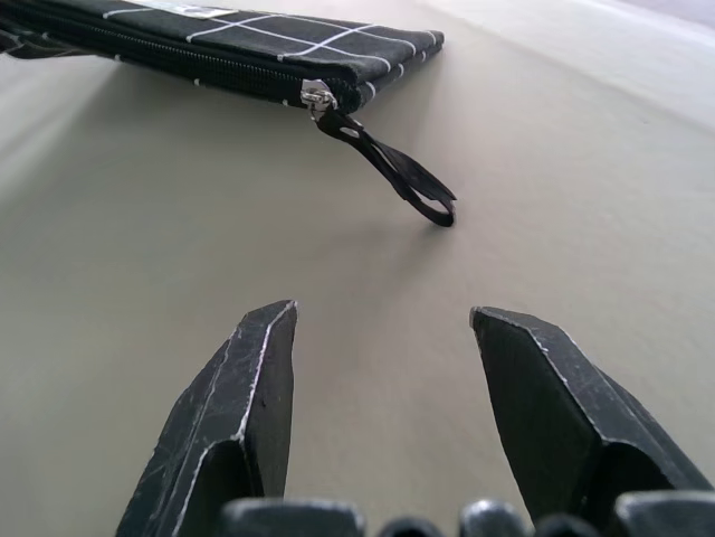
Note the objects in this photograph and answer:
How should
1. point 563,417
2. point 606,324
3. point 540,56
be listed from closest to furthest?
point 563,417 < point 606,324 < point 540,56

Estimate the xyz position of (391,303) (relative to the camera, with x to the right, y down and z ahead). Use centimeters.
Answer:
(1.4, 1.2, 15.5)

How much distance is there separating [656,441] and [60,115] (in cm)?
34.5

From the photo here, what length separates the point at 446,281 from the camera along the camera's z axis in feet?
0.52

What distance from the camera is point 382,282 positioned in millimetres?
162

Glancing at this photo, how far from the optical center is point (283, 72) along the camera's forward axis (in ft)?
0.48

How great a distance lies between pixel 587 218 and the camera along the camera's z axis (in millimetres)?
163

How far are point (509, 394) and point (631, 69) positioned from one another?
197 millimetres

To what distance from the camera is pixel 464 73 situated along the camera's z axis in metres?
0.22

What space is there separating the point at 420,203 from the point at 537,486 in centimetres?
11.6

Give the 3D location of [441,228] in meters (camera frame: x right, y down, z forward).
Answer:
(0.035, -0.015, 0.172)

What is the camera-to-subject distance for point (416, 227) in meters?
0.17

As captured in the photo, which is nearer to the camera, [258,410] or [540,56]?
[258,410]

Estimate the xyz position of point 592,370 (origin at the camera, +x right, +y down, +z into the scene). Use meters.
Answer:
(0.036, 0.015, 0.066)

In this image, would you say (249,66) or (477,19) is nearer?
(249,66)

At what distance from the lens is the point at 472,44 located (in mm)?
235

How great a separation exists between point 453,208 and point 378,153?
0.04 m

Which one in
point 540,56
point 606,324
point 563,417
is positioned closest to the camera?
point 563,417

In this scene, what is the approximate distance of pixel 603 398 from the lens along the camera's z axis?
0.06 meters

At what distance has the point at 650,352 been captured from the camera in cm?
13.2

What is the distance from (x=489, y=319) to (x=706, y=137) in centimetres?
15.5

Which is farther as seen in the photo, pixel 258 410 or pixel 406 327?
pixel 406 327

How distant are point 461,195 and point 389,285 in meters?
0.05
